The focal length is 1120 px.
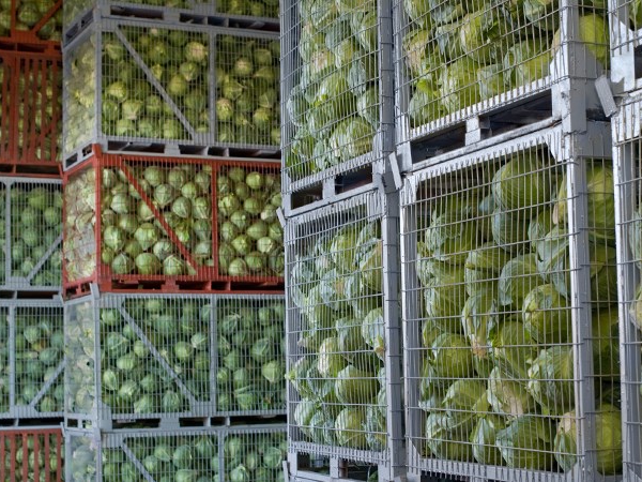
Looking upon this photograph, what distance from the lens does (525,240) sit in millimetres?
4329

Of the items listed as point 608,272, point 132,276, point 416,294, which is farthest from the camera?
point 132,276

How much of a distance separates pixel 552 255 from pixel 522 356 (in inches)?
17.4

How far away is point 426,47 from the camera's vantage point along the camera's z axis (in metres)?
5.19

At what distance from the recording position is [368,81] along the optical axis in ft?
18.8

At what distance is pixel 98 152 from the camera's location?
9.96 m

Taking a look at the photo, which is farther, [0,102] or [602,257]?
[0,102]

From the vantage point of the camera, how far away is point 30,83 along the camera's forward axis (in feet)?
37.9

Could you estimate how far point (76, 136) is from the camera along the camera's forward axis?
10.7 m

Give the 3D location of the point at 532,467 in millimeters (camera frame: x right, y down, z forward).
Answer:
(804, 861, 4243)

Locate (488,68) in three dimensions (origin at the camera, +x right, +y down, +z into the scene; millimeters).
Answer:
(701, -723, 4675)

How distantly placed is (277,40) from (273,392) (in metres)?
3.37

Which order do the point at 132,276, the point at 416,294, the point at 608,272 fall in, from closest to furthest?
the point at 608,272 → the point at 416,294 → the point at 132,276

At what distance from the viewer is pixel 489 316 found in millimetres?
4527

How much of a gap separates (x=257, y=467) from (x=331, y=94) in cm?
513

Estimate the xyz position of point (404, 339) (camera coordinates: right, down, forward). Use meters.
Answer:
(0.39, 0.45, 5.16)

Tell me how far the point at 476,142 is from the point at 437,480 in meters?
1.61

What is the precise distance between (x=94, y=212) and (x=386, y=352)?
5308 mm

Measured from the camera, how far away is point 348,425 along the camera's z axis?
18.7 feet

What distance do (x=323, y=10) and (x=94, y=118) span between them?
4.29 metres

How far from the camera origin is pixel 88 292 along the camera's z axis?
33.8 feet
